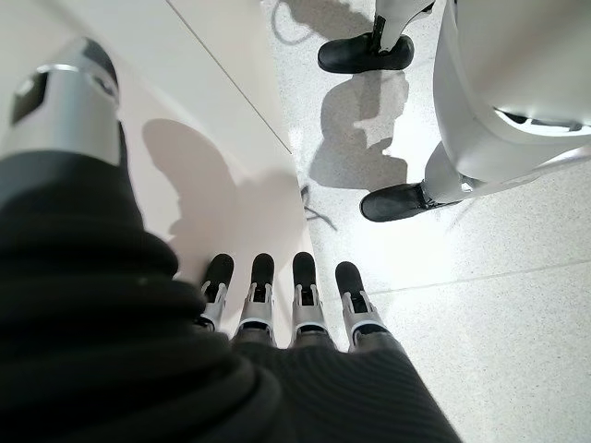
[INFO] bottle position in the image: bottle not visible
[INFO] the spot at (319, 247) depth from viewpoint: 595 millimeters
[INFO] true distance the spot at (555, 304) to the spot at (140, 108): 716 millimeters
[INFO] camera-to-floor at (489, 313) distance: 543 millimeters
